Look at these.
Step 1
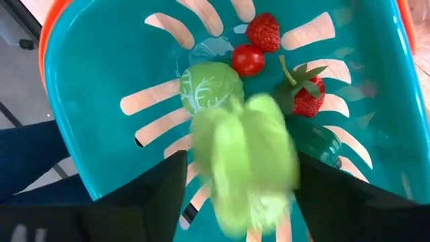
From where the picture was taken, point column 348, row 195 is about 6.2 cm away.
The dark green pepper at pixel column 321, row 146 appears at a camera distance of 14.6 cm.
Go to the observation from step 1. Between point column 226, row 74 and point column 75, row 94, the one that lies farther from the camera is point column 226, row 74.
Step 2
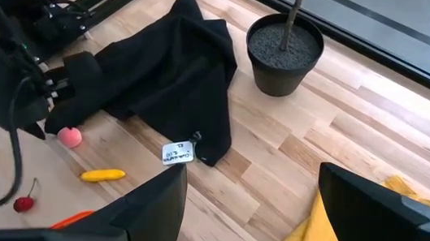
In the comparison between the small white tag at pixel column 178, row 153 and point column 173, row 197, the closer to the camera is point column 173, row 197.
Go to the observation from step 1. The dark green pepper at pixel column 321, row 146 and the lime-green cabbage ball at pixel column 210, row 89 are 8.5 cm apart.
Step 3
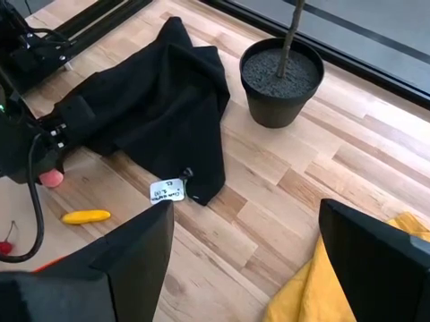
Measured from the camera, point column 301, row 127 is 48.3 cm away.
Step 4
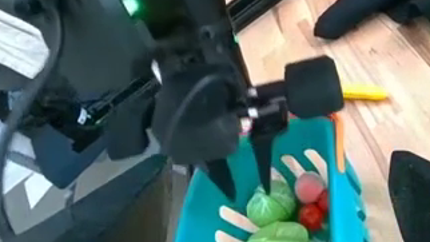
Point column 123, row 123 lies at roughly 34.3 cm from the camera.
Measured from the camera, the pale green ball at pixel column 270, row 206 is 44.0 cm away.
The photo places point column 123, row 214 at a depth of 7.6 cm.
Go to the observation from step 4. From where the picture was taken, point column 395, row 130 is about 43.6 cm away.
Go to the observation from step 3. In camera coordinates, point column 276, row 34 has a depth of 58.5 cm.
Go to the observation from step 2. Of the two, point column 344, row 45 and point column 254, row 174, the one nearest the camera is point column 254, row 174.
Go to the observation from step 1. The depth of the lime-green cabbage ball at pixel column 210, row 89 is 15.4 cm.
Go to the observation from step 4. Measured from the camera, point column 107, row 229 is 7.0 cm away.
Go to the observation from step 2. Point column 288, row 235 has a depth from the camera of 35.6 cm.
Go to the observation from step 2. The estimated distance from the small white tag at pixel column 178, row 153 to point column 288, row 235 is 20.8 cm.
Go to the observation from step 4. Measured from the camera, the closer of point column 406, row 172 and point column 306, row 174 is point column 406, row 172.
